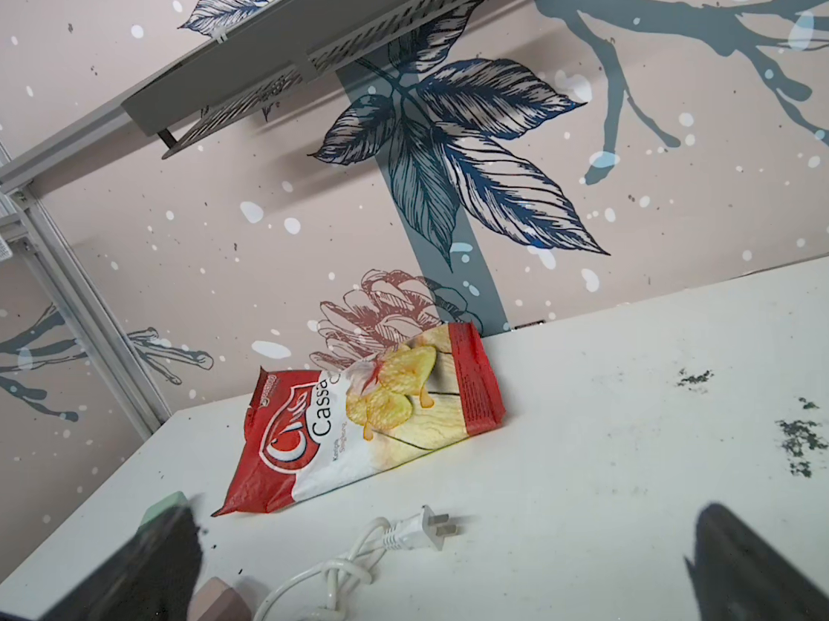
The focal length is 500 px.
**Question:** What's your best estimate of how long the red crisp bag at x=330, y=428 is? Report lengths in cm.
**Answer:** It measures roughly 26.1 cm.

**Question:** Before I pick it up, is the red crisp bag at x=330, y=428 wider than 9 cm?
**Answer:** Yes

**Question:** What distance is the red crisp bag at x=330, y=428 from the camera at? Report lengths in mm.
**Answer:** That's 506 mm.

